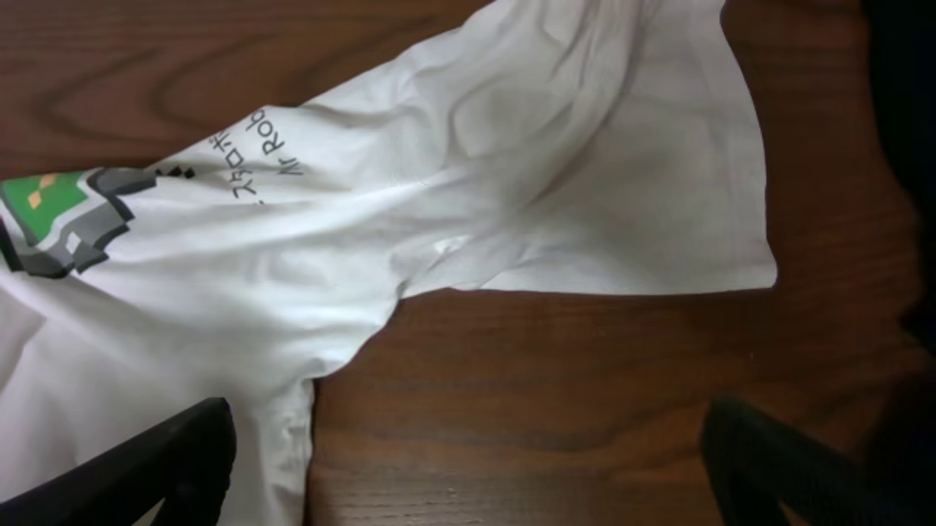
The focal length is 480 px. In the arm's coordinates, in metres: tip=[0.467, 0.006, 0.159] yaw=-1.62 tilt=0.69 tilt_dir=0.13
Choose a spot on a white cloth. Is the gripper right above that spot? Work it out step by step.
White cloth: pixel (534, 159)
Going straight down, the gripper lands at: (509, 403)
Error right in the picture ~ 0.017 m
Error up in the picture ~ 0.139 m
Picture right, in the arm's axes = (cos(yaw), sin(yaw)) = (cos(-1.62), sin(-1.62)) = (-0.049, -0.999)
Picture up, in the arm's axes = (-sin(yaw), cos(yaw)) = (0.999, -0.049)
Move = error right * picture right + error up * picture up = 0.017 * (-0.049, -0.999) + 0.139 * (0.999, -0.049) = (0.138, -0.024) m
Target = tip + move = (0.467, 0.006) + (0.138, -0.024) = (0.605, -0.018) m
Distance to move = sqrt(0.138**2 + (-0.024)**2) = 0.140 m
Lined up (within 0.02 m)? 0.140 >= 0.02, so no
